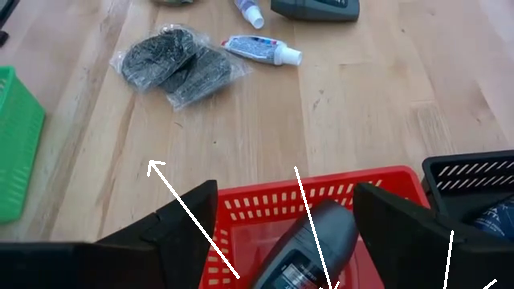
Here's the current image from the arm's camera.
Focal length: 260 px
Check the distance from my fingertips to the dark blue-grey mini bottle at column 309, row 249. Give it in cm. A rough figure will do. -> 8cm
